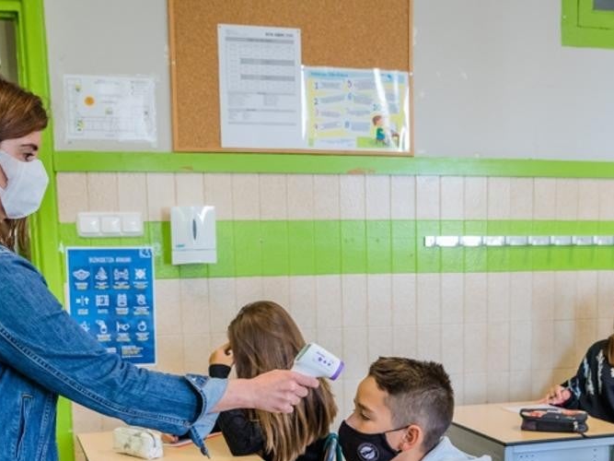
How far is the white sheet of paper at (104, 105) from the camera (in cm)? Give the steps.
Edge pixels: (64, 109), (156, 109)
Actual span ≈ 37.0 cm
Apparent span = 156 - 64 = 92 px
Focal length ≈ 810 px
Distance from the camera = focal length * actual span / apparent span = 810 * 37.0 / 92 = 325.8 cm
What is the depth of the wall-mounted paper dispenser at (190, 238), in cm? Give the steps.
Edge pixels: (193, 205), (193, 264)
Actual span ≈ 24.8 cm
Apparent span = 264 - 205 = 59 px
Distance from the camera = focal length * actual span / apparent span = 810 * 24.8 / 59 = 340.5 cm
